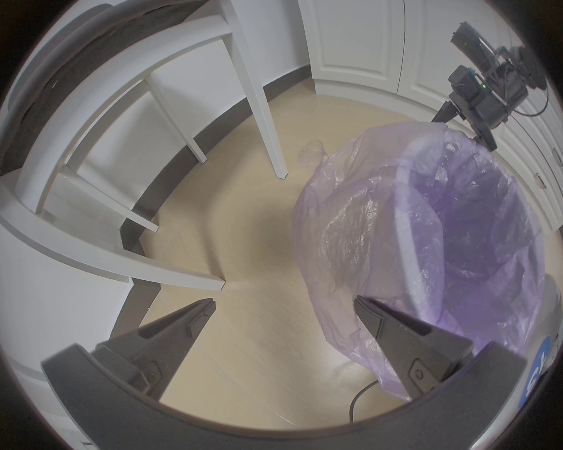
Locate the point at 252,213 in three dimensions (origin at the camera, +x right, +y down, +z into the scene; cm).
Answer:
(-7.4, -3.2, 39.3)

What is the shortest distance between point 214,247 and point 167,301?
8.67 inches

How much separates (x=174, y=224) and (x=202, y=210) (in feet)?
0.40

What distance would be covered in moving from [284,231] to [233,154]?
378 millimetres

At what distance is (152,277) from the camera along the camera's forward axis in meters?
0.17

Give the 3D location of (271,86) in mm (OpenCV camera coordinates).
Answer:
(-51, -744, 627)

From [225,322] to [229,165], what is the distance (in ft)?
1.59

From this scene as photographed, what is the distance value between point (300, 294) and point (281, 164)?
1.020 feet

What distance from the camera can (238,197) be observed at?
0.43 m

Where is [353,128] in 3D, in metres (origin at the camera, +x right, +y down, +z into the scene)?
(0.262, -0.351, 0.455)

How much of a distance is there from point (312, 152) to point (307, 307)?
0.43 m

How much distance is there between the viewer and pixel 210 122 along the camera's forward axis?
1.689 feet

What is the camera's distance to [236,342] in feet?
0.88

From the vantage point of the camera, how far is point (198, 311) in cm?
7.4

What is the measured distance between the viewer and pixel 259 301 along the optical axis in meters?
0.30

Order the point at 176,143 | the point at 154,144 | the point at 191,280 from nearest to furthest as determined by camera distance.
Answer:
the point at 191,280, the point at 154,144, the point at 176,143

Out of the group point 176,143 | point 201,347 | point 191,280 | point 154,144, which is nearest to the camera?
point 191,280

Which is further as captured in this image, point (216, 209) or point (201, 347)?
point (216, 209)

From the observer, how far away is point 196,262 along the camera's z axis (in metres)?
0.37

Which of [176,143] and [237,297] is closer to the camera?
[237,297]

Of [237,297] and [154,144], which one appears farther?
[154,144]

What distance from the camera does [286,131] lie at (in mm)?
518

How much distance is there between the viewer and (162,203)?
0.51m
